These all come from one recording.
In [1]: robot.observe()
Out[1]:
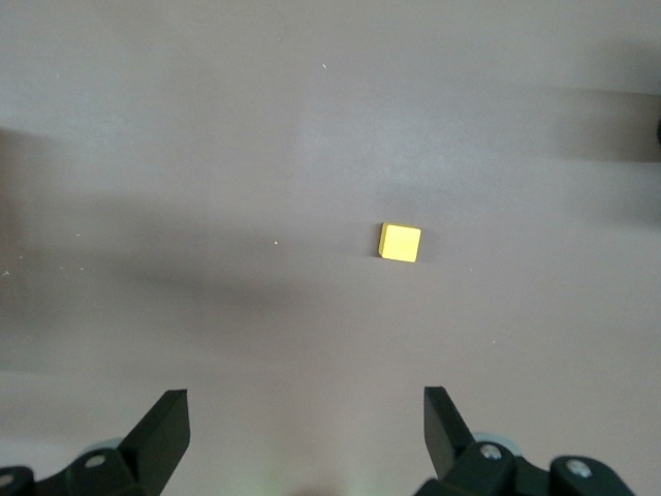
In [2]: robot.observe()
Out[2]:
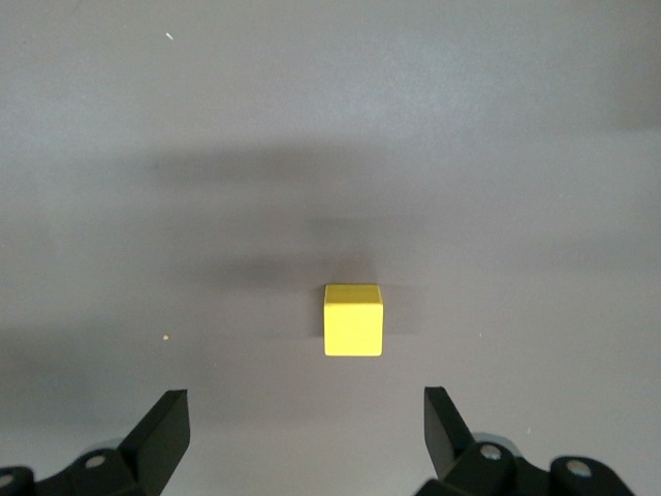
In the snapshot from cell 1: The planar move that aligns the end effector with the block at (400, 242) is 11 cm to the right and 2 cm up.
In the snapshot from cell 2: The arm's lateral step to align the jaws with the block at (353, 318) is 3 cm to the right.
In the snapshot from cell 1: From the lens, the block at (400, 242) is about 58 cm away.
